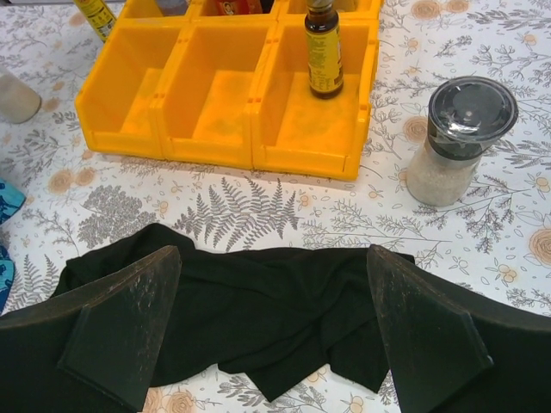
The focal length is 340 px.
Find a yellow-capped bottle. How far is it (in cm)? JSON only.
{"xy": [322, 17], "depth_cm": 34.6}
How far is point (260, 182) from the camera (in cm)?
42.0
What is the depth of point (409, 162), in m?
0.392
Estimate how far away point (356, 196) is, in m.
0.388
